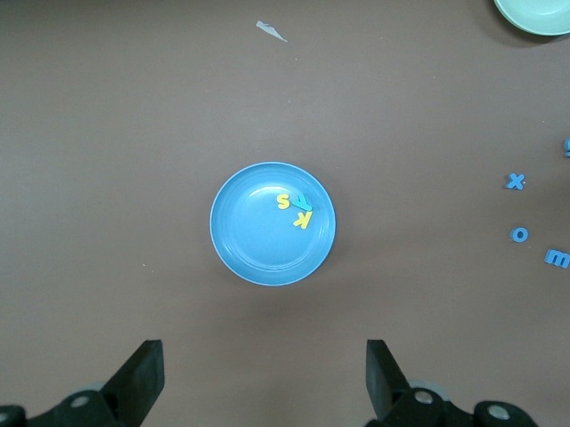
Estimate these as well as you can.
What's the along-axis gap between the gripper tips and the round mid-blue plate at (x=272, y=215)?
Close to 15.7 inches.

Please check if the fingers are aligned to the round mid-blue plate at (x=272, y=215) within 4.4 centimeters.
Yes

